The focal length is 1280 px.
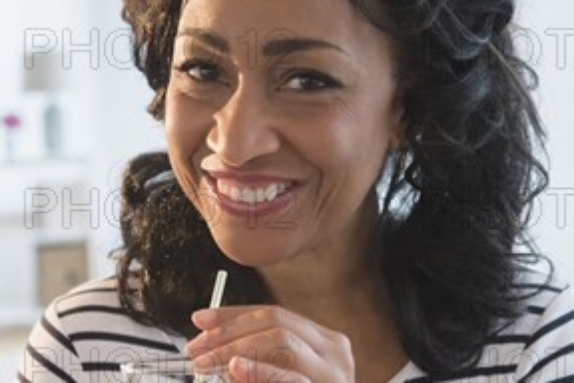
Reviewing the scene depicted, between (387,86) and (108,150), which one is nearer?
(387,86)

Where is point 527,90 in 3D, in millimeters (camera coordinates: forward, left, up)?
(1371, -252, 105)

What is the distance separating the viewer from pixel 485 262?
1308 millimetres

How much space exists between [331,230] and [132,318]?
0.25m

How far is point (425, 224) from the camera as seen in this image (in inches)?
52.9

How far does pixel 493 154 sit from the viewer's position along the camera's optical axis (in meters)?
1.34

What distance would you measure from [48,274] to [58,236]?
226 millimetres

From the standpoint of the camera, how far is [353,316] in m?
1.31

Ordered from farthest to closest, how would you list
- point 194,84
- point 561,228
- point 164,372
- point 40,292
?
point 40,292 > point 561,228 > point 194,84 > point 164,372

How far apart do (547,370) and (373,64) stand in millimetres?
336

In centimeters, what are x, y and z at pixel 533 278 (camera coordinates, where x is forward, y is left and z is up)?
(133, -25, -9)

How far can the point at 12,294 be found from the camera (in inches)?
286

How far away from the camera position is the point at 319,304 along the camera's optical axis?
131 centimetres

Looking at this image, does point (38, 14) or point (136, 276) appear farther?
point (38, 14)

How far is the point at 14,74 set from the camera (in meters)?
7.20

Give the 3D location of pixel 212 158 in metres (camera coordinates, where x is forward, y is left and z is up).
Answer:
(1.12, 0.07, 0.03)

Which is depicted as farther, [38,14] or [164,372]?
[38,14]

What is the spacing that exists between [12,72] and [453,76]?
246 inches

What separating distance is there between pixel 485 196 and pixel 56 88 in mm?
5341

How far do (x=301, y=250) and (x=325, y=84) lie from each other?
15 centimetres

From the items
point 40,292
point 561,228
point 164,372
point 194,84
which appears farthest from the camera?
point 40,292

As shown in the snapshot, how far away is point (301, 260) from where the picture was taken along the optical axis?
4.21 feet

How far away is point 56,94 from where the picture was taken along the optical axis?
6968 millimetres
